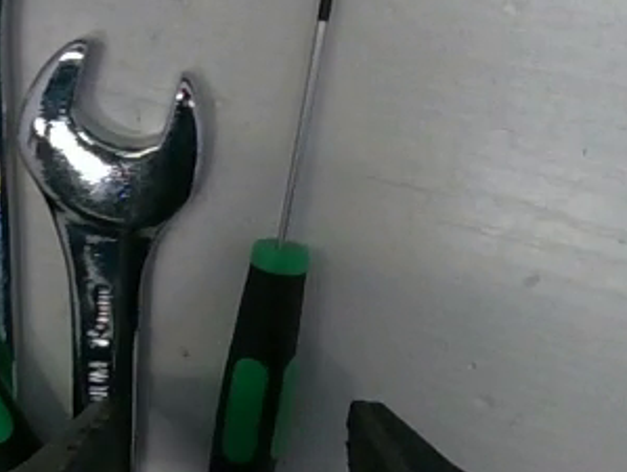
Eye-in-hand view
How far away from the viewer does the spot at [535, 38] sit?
0.134 m

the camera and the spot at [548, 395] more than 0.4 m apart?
no

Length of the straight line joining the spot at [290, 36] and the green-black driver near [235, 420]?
0.066 m

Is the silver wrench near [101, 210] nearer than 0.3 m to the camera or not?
yes

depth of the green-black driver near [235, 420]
0.145 m

